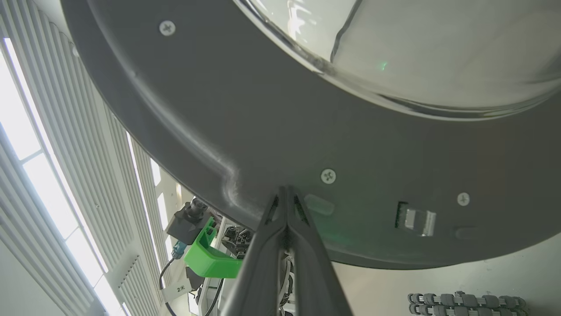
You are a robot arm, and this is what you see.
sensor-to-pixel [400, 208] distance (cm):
13
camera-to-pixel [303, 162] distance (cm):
13
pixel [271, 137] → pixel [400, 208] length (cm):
9
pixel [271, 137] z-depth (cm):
13
